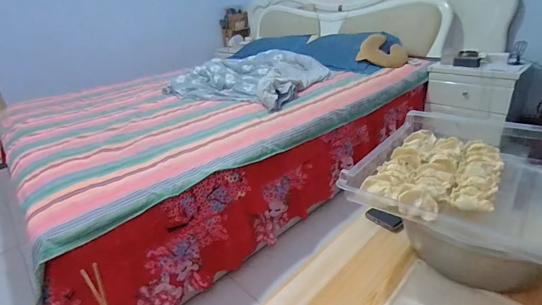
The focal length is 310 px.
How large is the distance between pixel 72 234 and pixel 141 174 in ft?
0.873

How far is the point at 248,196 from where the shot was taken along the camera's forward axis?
1185 mm

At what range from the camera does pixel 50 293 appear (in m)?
0.812

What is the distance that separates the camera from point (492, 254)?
1.375ft

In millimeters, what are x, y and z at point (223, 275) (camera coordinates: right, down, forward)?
(-178, 464, 1185)

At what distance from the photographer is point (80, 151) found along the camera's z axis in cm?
122.3

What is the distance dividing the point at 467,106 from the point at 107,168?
1.919 metres

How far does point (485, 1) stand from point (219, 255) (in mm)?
2062

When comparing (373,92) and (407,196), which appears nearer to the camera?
(407,196)

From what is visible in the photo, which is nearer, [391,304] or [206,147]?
[391,304]

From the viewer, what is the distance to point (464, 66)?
6.224 feet

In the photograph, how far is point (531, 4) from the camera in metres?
1.759

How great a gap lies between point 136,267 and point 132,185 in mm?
245

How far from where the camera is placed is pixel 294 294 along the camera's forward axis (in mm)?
532

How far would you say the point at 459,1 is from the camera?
6.403 feet

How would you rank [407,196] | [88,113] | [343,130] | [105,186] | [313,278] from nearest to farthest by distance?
[407,196] → [313,278] → [105,186] → [343,130] → [88,113]

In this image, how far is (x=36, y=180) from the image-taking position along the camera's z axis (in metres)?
1.030

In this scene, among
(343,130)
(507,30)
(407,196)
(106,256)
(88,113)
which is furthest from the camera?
(507,30)

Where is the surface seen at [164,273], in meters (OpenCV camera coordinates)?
(-0.340, 0.384, 1.001)

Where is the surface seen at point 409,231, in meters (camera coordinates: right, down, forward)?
(0.256, 0.145, 0.578)

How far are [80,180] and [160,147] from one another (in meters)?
0.295

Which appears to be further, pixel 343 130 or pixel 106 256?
pixel 343 130

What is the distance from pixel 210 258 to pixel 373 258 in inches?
27.17
